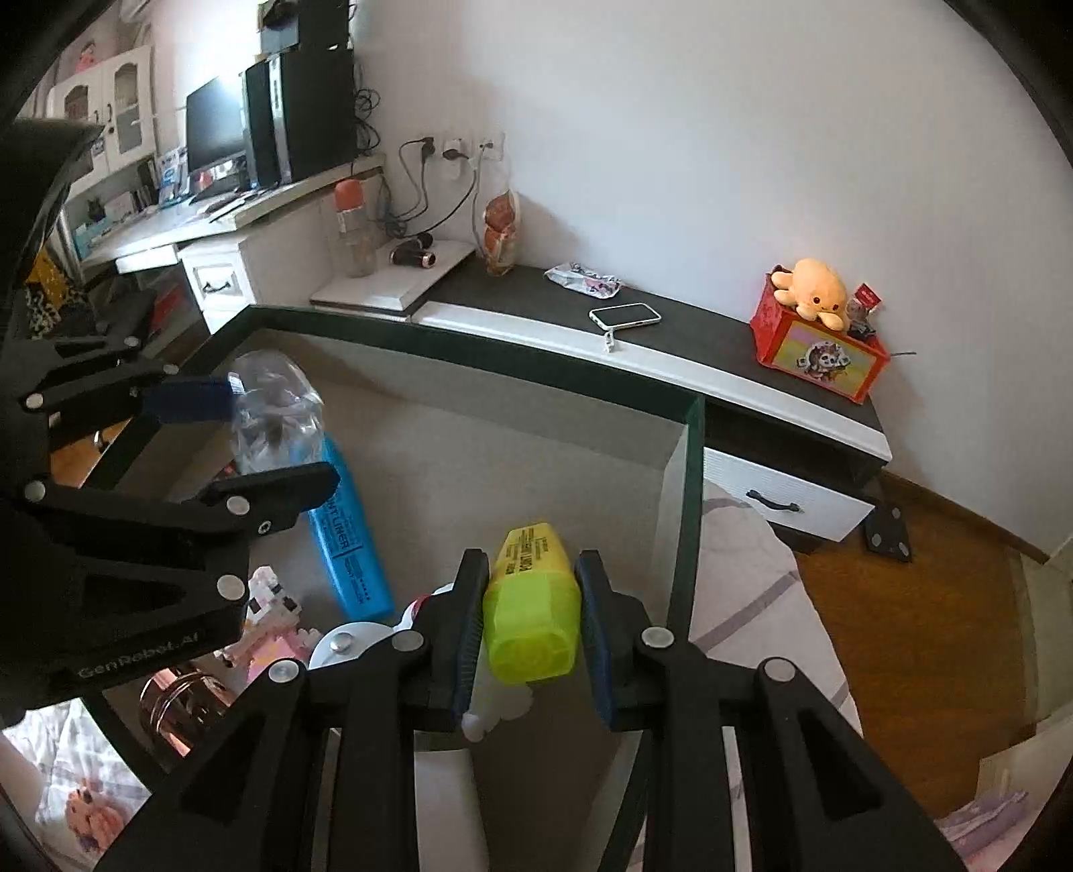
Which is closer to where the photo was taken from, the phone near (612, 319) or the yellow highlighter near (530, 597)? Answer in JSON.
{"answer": "yellow highlighter"}

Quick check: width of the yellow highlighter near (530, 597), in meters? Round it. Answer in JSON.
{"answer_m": 0.02}

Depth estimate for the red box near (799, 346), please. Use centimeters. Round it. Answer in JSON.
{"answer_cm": 75}

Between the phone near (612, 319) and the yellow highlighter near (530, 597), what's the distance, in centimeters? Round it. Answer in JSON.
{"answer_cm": 87}

